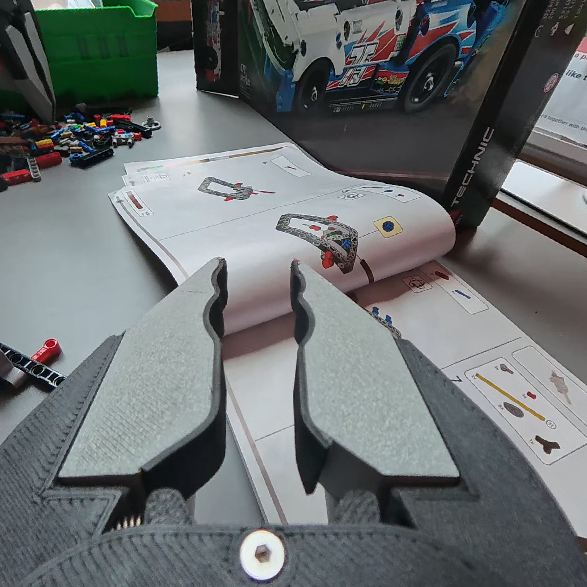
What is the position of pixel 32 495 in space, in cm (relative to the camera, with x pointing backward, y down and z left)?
(-5.6, 3.3, 4.3)

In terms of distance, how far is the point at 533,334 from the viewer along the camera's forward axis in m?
0.257

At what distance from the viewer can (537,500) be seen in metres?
0.064

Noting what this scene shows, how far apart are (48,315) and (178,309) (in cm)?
17.2

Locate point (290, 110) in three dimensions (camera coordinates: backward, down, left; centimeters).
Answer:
(-43.7, -21.2, 0.7)

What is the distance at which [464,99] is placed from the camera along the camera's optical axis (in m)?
0.257

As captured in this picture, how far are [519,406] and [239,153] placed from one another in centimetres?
34.5

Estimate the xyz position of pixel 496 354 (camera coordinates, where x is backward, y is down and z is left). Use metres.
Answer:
(-0.236, 0.037, -0.120)

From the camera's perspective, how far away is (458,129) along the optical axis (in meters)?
0.266

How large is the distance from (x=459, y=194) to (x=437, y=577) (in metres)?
0.288

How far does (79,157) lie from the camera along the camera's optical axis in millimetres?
357

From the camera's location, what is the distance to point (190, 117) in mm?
473

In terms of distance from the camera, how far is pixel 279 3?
397mm

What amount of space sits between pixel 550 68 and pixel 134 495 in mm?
319

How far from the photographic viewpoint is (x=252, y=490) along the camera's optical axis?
0.544 feet

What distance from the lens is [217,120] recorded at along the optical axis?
0.473 m
